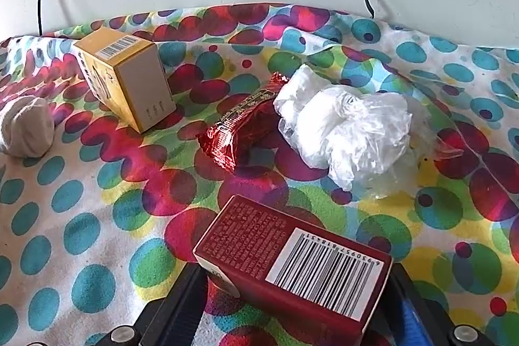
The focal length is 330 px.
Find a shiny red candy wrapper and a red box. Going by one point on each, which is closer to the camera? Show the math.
Shiny red candy wrapper: at (254, 117), depth ≈ 16.4 cm
Red box: at (289, 266), depth ≈ 9.7 cm
Depths: 9.7 < 16.4
Answer: red box
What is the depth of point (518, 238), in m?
0.117
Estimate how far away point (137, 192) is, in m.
0.158
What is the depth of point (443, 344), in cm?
6.9
